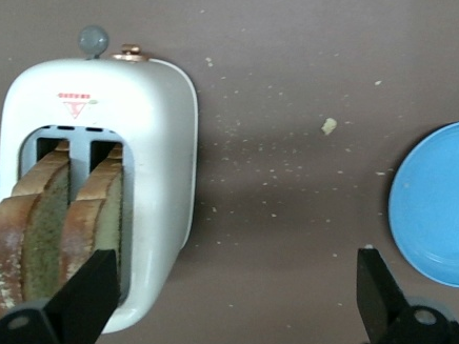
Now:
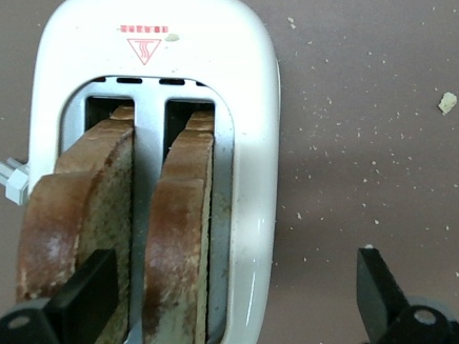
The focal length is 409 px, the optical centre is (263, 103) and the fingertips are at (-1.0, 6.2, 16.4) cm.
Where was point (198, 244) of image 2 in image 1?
[92, 239]
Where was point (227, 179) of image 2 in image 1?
[131, 193]
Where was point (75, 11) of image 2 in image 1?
[28, 82]
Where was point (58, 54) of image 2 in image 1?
[17, 110]
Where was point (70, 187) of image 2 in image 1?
[19, 206]
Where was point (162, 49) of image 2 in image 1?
[87, 109]
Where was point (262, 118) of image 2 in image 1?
[154, 154]
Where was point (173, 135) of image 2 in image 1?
[95, 163]
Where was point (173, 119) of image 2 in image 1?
[97, 152]
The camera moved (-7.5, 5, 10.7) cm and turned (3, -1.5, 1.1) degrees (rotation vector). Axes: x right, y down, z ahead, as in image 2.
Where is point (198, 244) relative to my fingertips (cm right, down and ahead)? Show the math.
Match in image 1: (92, 239)
Lens distortion: small
Without the rotation = (92, 239) rotated by (-3, 1.5, -1.1) degrees = (104, 265)
Shift in x = 104 − 198 = -94 px
Pixels from centre = 104 − 263 = -159 px
Depth = (focal length × move right − pixels from centre × move ahead) ÷ shift = (409 × (-7.5) − (-159) × 10.7) ÷ (-94) = (-3067.5 − (-1701.3)) ÷ (-94) = -1366.2 ÷ (-94) = 14.5 cm
Right of the camera = (x − centre x) × depth ÷ focal length = (198 − 263) × 14.5 ÷ 409 = -2.3 cm
Down from the camera = (y − centre y) × depth ÷ focal length = (244 − 103) × 14.5 ÷ 409 = 5.0 cm
From the fingertips = (right, down, depth) − fingertips = (-2.3, 5.0, 14.5) − (-1.0, 6.2, 16.4) = (-1.3, -1.2, -1.9) cm
Between the fingers? maybe
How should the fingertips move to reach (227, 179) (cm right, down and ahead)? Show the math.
Match in image 1: (131, 193)
Lens distortion: small
Without the rotation = (131, 193) rotated by (-3, 1.5, -1.1) degrees = (143, 217)
Shift in x = 143 − 227 = -84 px
Pixels from centre = 143 − 263 = -120 px
Depth = (focal length × move right − pixels from centre × move ahead) ÷ shift = (409 × (-7.5) − (-120) × 10.7) ÷ (-84) = (-3067.5 − (-1284)) ÷ (-84) = -1783.5 ÷ (-84) = 21.2 cm
Right of the camera = (x − centre x) × depth ÷ focal length = (227 − 263) × 21.2 ÷ 409 = -1.9 cm
Down from the camera = (y − centre y) × depth ÷ focal length = (179 − 103) × 21.2 ÷ 409 = 3.9 cm
From the fingertips = (right, down, depth) − fingertips = (-1.9, 3.9, 21.2) − (-1.0, 6.2, 16.4) = (-0.9, -2.3, 4.8) cm
Between the fingers? no
